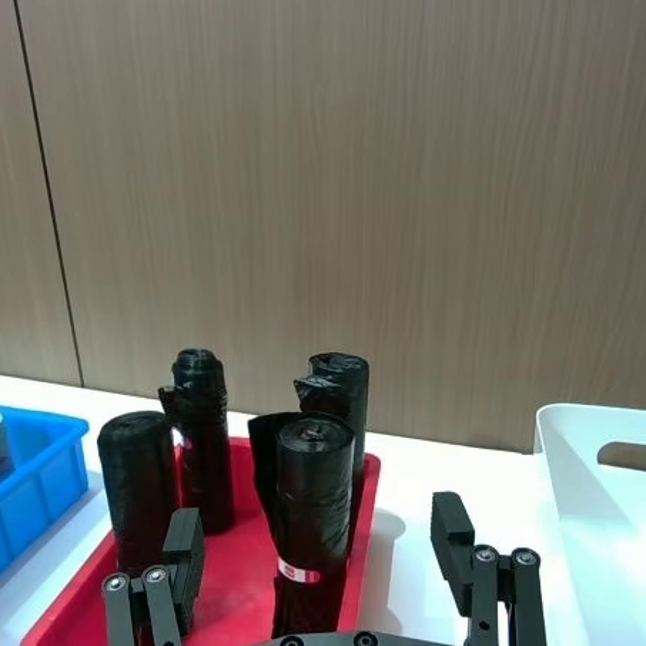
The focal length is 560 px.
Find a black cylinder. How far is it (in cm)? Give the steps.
Pixel: (133, 442)
Edge pixels: (108, 499), (174, 488)
Apparent size = √((174 - 108)² + (499 - 488)²) = 67 px
Real size ≈ 4.0 cm
Distance from the camera = focal length · real size / apparent size = 560 · 4.0 / 67 = 33.4 cm
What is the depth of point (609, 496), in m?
0.473
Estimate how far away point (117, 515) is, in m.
0.345
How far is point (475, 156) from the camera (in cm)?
51.7
